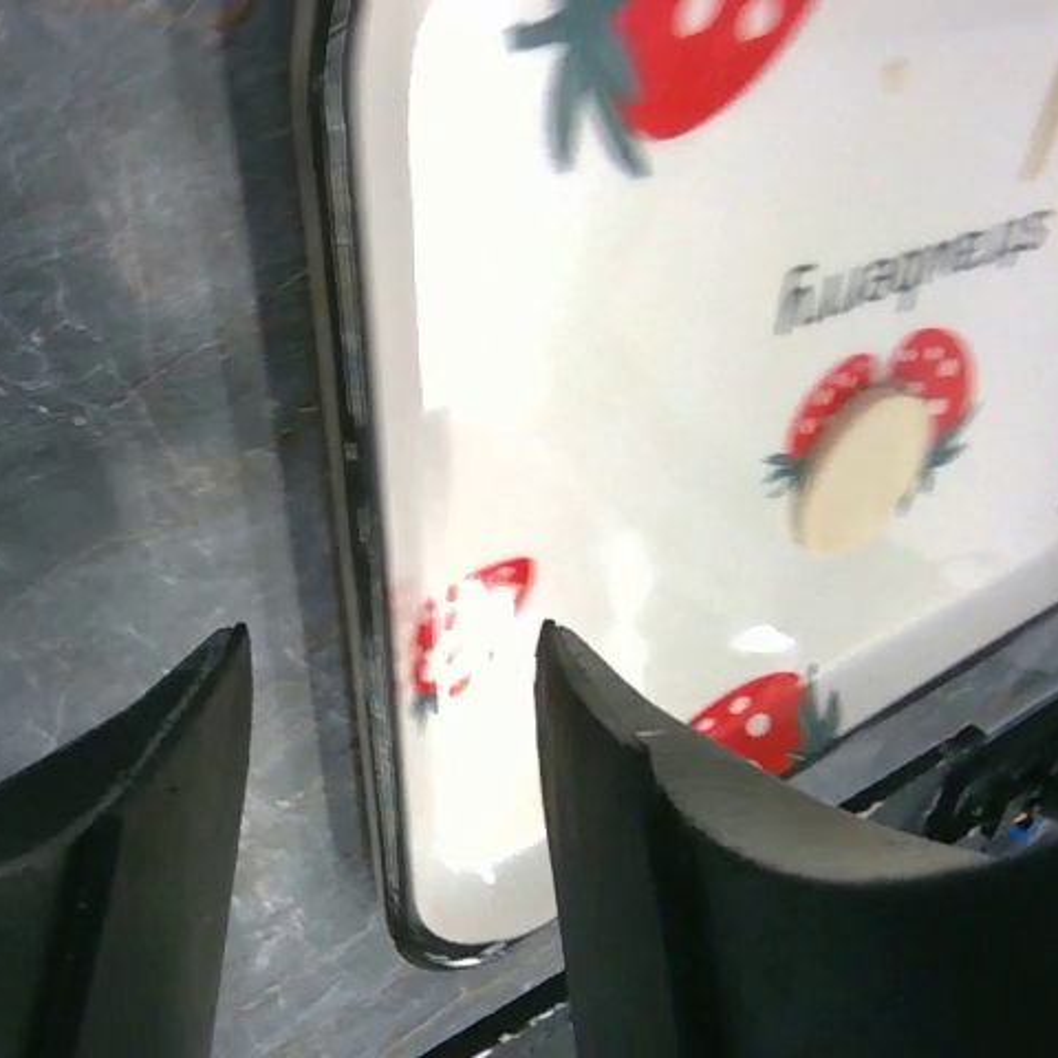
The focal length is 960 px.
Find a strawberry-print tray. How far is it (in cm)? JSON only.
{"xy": [792, 263], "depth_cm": 21.9}
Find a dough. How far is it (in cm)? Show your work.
Pixel: (869, 452)
Edge pixels: (820, 555), (902, 391)
Apparent size = √((902 − 820)² + (555 − 391)²) = 183 px
Actual size ≈ 5.2 cm
Distance = focal length × actual size ÷ apparent size = 960 × 5.2 ÷ 183 = 27.3 cm
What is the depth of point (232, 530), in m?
0.175
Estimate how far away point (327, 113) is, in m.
0.134
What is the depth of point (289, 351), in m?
0.166
